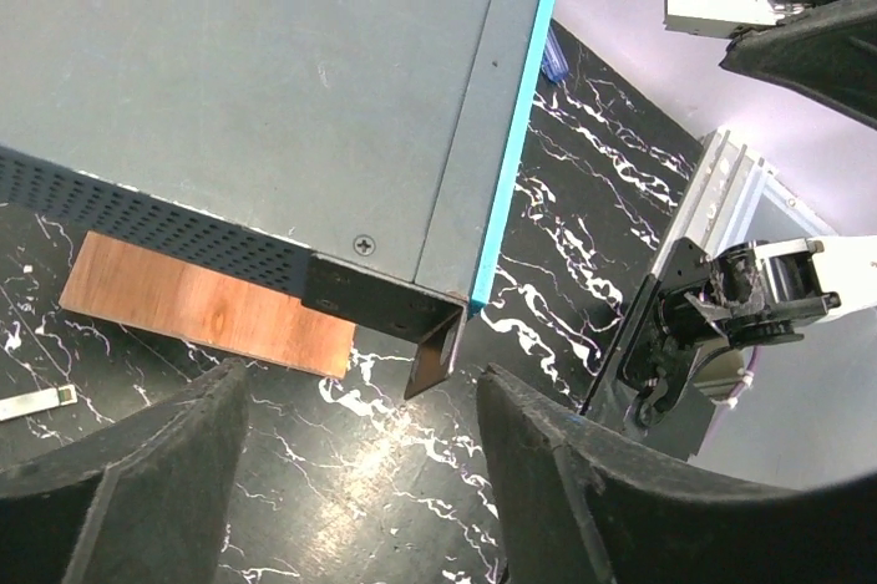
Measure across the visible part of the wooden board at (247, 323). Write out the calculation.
Real span ~ 22.1 cm
Endpoints: (72, 268), (348, 356)
Span in the image = sqrt((348 - 72)**2 + (356 - 268)**2) = 290 px
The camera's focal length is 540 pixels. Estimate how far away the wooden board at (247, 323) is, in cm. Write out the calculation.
Distance = focal length * real span / span in the image = 540 * 22.1 / 290 = 41.2 cm
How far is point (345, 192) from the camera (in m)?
0.138
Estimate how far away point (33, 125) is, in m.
0.128
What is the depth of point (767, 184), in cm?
68.2
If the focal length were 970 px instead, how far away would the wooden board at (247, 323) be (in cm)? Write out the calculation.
Distance = focal length * real span / span in the image = 970 * 22.1 / 290 = 73.9 cm
